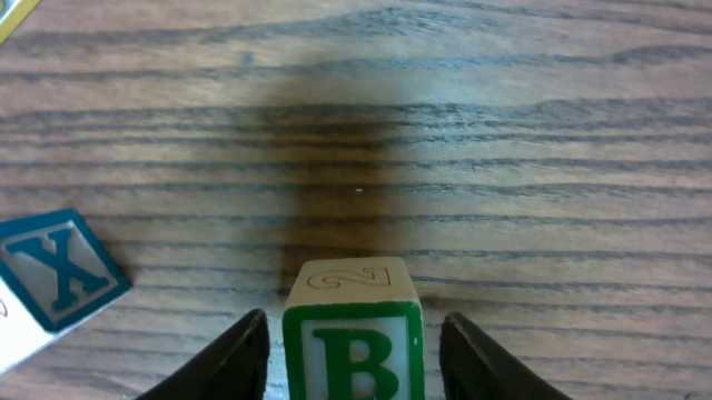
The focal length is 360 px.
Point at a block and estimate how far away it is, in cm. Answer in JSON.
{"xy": [352, 321], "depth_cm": 7.4}
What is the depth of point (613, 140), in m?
0.099
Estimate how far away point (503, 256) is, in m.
0.104
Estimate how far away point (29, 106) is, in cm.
10.1
